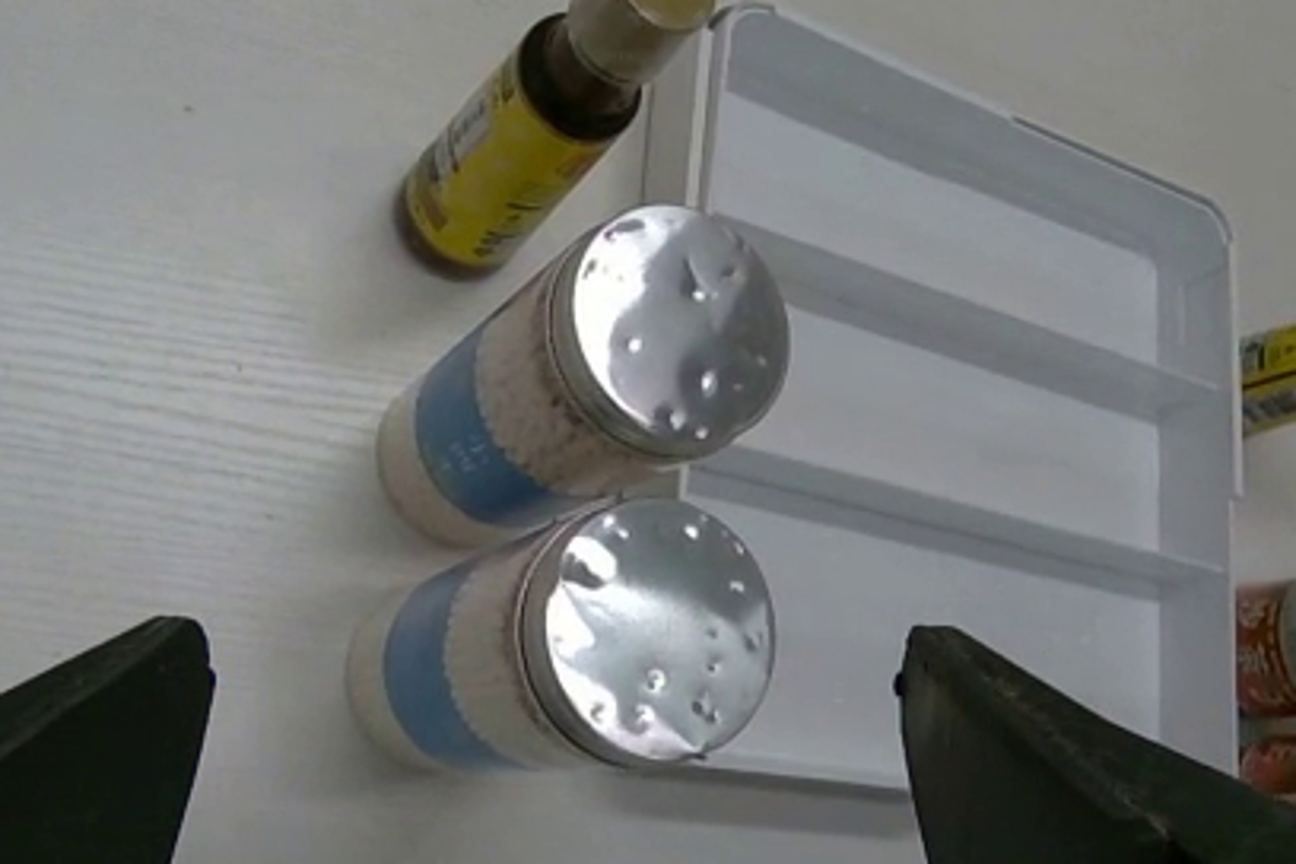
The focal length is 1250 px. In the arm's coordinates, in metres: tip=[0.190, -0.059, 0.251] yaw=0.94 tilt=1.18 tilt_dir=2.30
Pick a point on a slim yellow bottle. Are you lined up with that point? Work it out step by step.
Slim yellow bottle: at (557, 103)
Spot straight below the gripper: (192, 746)
Gap right in the image: about 0.061 m
Gap up in the image: about 0.162 m
Image right, in the arm's axes = (cos(yaw), sin(yaw)) = (cos(0.94), sin(0.94)) = (0.590, 0.808)
Image up, in the arm's axes = (-sin(yaw), cos(yaw)) = (-0.808, 0.590)
Move = gap right * image right + gap up * image up = 0.061 * (0.590, 0.808) + 0.162 * (-0.808, 0.590) = (-0.095, 0.145) m
Target = tip + move = (0.190, -0.059) + (-0.095, 0.145) = (0.095, 0.086) m
Distance to move = sqrt((-0.095)^2 + 0.145^2) = 0.173 m
Lined up (within 0.02 m)? 0.173 >= 0.02, so no
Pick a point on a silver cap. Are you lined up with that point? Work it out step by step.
Silver cap: at (649, 601)
Spot straight below the gripper: (192, 746)
Gap right in the image: about 0.066 m
Gap up in the image: about 0.025 m
Image right, in the arm's axes = (cos(yaw), sin(yaw)) = (cos(0.94), sin(0.94)) = (0.590, 0.808)
Image up, in the arm's axes = (-sin(yaw), cos(yaw)) = (-0.808, 0.590)
Move = gap right * image right + gap up * image up = 0.066 * (0.590, 0.808) + 0.025 * (-0.808, 0.590) = (0.019, 0.068) m
Target = tip + move = (0.190, -0.059) + (0.019, 0.068) = (0.209, 0.009) m
Distance to move = sqrt(0.019^2 + 0.068^2) = 0.071 m
Lined up (within 0.02 m)? 0.071 >= 0.02, so no
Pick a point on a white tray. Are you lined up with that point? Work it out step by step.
White tray: at (992, 452)
Spot straight below the gripper: (192, 746)
Gap right in the image: about 0.303 m
Gap up in the image: about 0.126 m
Image right, in the arm's axes = (cos(yaw), sin(yaw)) = (cos(0.94), sin(0.94)) = (0.590, 0.808)
Image up, in the arm's axes = (-sin(yaw), cos(yaw)) = (-0.808, 0.590)
Move = gap right * image right + gap up * image up = 0.303 * (0.590, 0.808) + 0.126 * (-0.808, 0.590) = (0.077, 0.319) m
Target = tip + move = (0.190, -0.059) + (0.077, 0.319) = (0.267, 0.260) m
Distance to move = sqrt(0.077^2 + 0.319^2) = 0.328 m
Lined up (within 0.02 m)? 0.328 >= 0.02, so no
